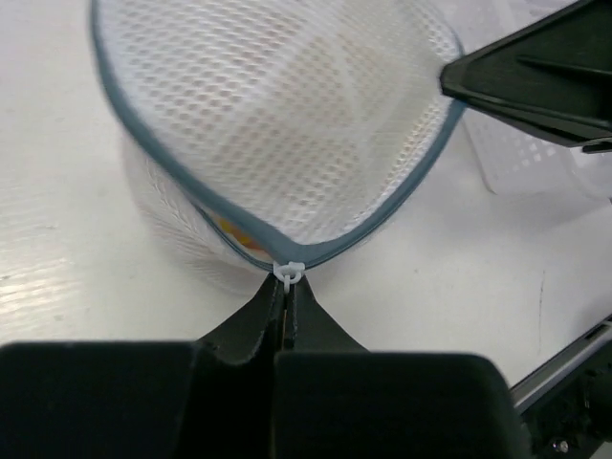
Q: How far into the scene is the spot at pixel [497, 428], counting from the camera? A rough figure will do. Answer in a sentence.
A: I'd say 3 centimeters.
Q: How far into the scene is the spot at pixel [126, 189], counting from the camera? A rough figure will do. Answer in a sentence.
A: I'd say 25 centimeters.
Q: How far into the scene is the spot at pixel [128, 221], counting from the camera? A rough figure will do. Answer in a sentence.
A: I'd say 24 centimeters.
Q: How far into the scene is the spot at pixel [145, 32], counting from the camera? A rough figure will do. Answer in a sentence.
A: I'd say 13 centimeters.
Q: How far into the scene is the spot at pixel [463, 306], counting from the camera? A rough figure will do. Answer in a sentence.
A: I'd say 36 centimeters.
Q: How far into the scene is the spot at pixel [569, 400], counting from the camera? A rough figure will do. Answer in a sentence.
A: I'd say 37 centimeters.
